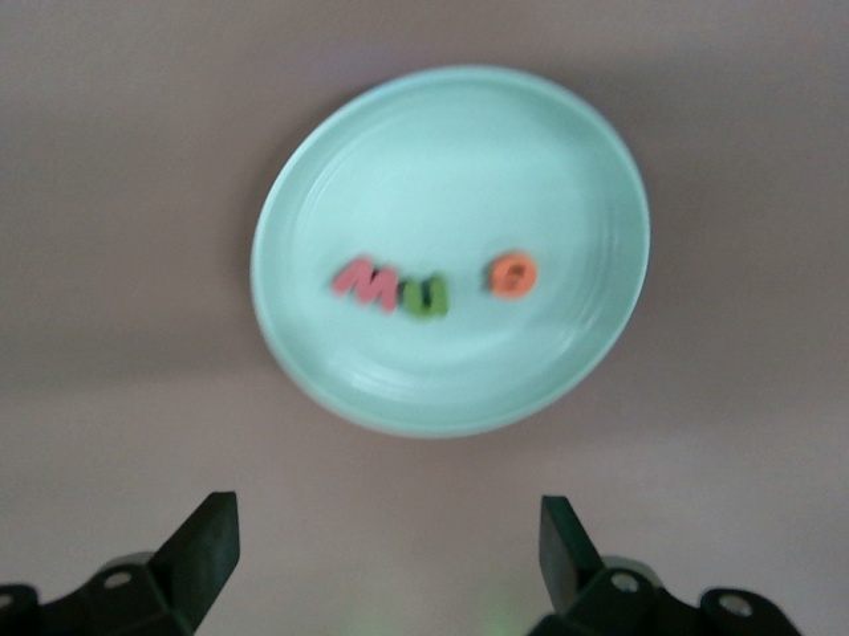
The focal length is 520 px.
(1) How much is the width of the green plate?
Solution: approx. 19.5 centimetres
